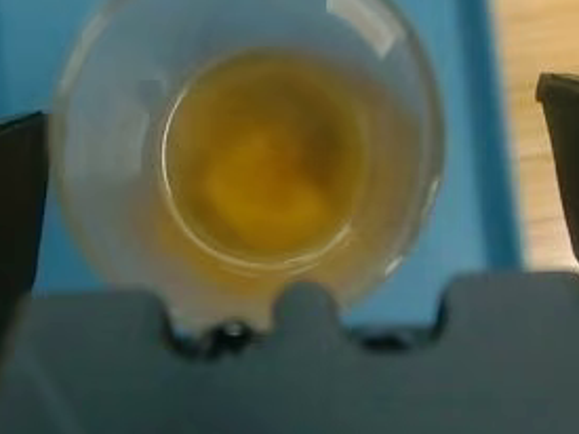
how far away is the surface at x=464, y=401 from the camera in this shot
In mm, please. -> Maybe 49 millimetres.
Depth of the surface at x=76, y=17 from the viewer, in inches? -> Depth: 8.0 inches.
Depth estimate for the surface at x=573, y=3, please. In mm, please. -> The depth is 195 millimetres.
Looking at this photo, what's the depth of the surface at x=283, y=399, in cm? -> It's roughly 5.0 centimetres from the lens.
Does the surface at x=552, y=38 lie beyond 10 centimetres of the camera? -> yes
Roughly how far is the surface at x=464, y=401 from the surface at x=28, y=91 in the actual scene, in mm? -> Looks like 194 millimetres.
